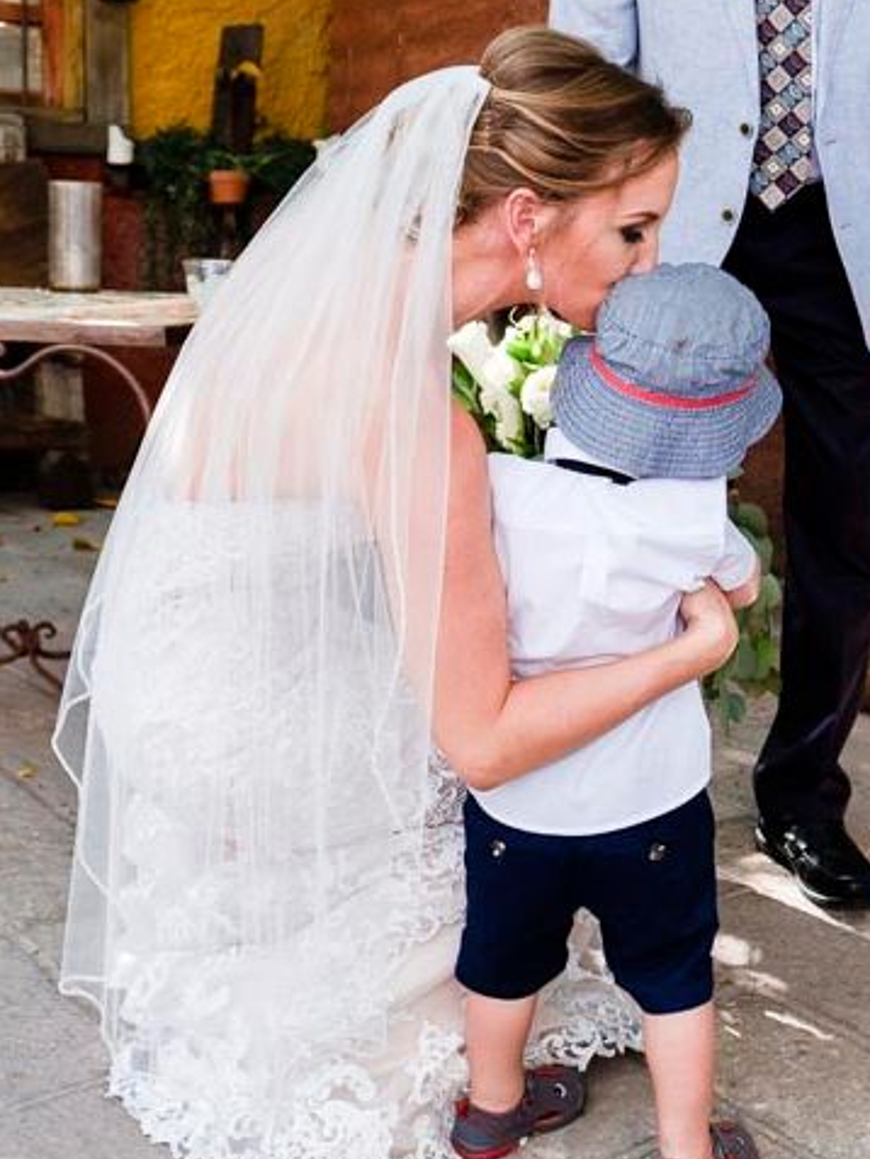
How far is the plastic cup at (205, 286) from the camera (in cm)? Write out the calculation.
Endpoints: (197, 257), (198, 310)
Real size: about 10.9 cm
Apparent size = sqrt((198 - 197)^2 + (310 - 257)^2) = 53 px
Focal length: about 1500 px
Depth = focal length * real size / apparent size = 1500 * 10.9 / 53 = 308.5 cm
